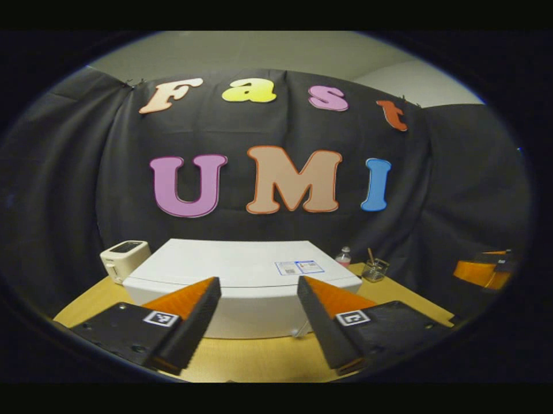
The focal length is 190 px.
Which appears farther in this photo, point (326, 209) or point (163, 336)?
point (326, 209)

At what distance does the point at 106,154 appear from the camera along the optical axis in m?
0.52

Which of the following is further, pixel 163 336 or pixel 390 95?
pixel 390 95

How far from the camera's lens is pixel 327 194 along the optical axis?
66.5 centimetres

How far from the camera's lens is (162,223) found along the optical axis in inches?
23.67

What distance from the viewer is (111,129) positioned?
502 mm

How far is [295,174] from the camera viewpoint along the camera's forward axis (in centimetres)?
63.5

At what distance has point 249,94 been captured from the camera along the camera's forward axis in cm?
55.4

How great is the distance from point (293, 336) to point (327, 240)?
0.46 meters

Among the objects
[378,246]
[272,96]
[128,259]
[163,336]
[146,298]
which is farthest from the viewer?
[378,246]

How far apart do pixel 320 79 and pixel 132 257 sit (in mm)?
1070

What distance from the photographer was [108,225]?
54.4cm

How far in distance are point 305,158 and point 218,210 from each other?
0.37 m

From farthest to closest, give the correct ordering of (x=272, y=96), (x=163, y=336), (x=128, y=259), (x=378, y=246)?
1. (x=378, y=246)
2. (x=272, y=96)
3. (x=128, y=259)
4. (x=163, y=336)

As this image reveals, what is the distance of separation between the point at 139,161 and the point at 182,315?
74.6 centimetres

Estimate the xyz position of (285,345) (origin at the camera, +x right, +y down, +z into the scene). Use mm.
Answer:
(29, 328, 279)

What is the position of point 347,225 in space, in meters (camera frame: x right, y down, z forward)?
(0.290, 0.082, 0.704)

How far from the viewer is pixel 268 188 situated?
2.055ft

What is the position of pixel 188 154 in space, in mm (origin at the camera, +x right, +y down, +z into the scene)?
(-313, -218, 581)

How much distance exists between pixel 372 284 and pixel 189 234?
0.75 meters

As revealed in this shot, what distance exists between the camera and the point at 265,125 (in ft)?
1.93

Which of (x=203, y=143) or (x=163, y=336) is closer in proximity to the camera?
(x=163, y=336)

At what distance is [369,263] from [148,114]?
1.15 meters
